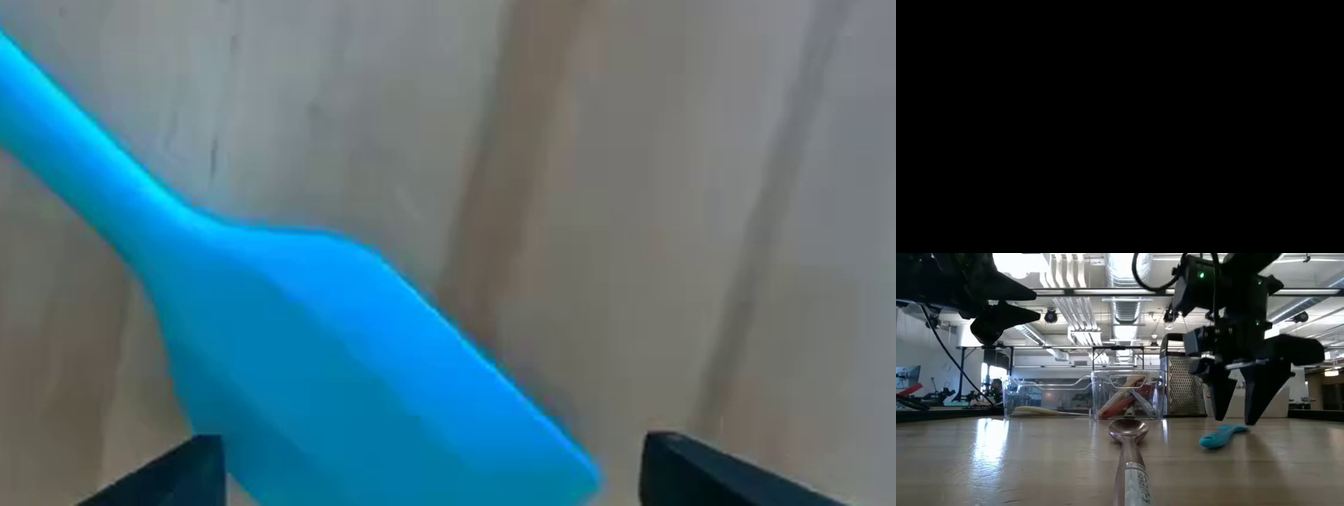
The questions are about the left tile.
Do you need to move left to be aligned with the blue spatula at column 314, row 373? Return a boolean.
True
